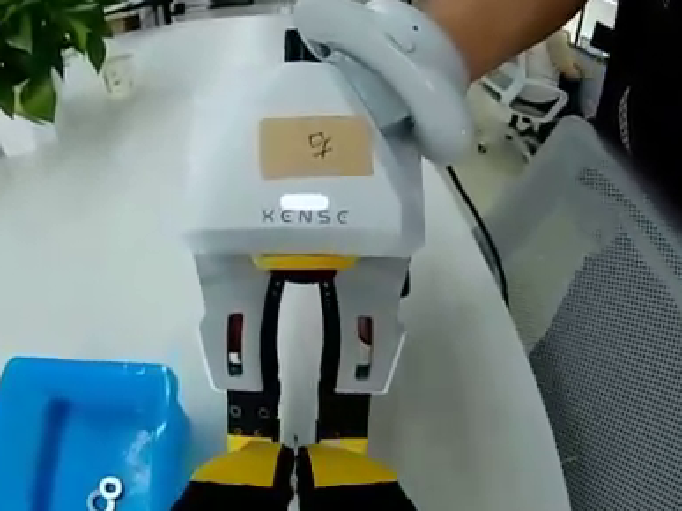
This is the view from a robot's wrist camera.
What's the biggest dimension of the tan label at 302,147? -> It's about 2.6 cm long.
